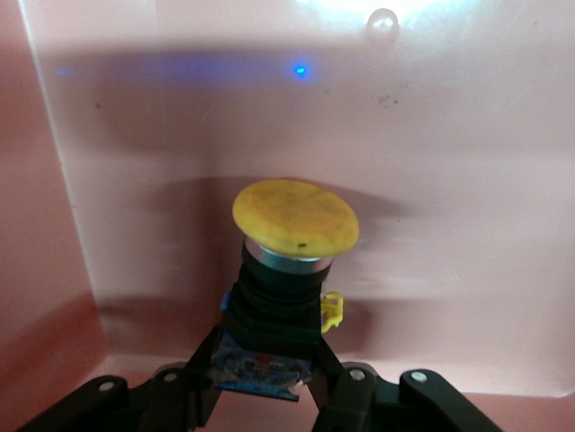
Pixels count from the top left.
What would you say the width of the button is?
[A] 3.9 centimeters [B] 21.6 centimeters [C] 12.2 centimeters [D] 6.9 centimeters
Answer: [A]
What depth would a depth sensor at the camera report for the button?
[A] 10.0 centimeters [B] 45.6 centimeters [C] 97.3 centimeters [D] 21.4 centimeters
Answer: [A]
